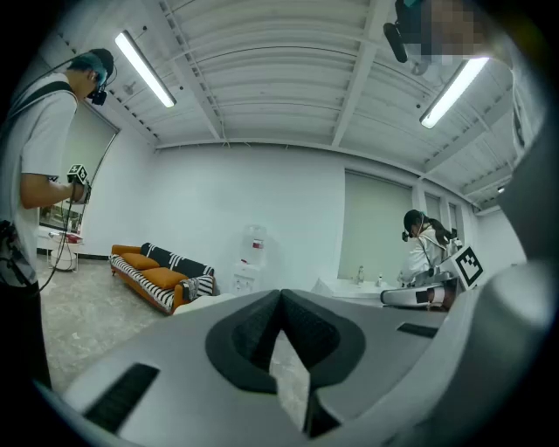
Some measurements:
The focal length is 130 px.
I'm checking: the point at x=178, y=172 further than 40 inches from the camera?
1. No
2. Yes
2.
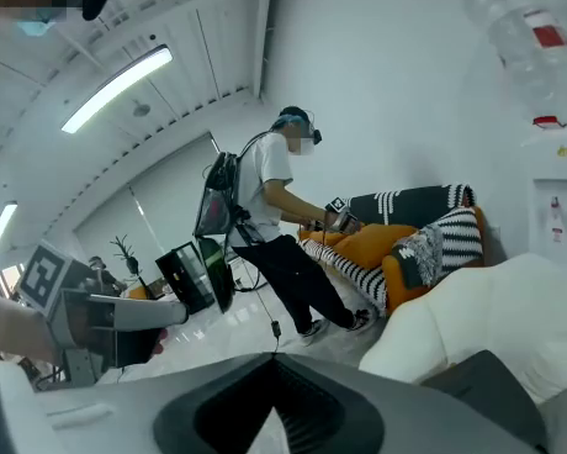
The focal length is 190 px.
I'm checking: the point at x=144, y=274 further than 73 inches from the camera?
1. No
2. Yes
2.
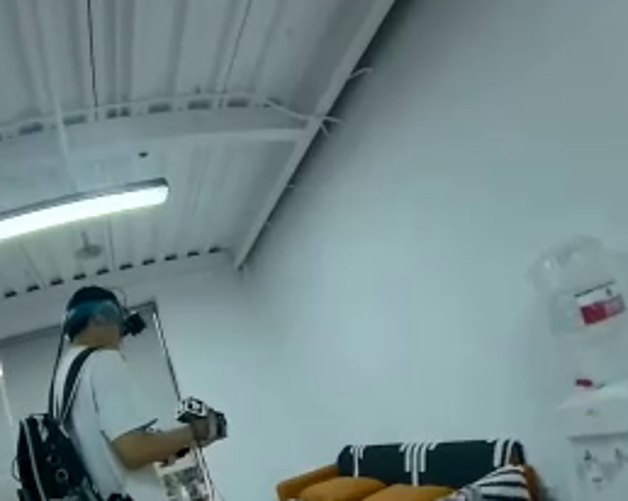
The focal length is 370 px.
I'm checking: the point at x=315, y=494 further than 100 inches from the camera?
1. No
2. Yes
1.
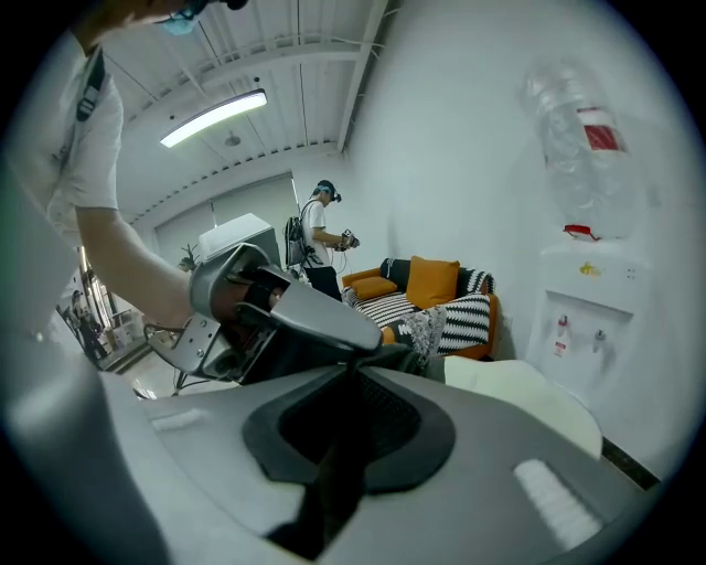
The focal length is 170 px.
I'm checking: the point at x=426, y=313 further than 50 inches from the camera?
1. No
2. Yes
1.
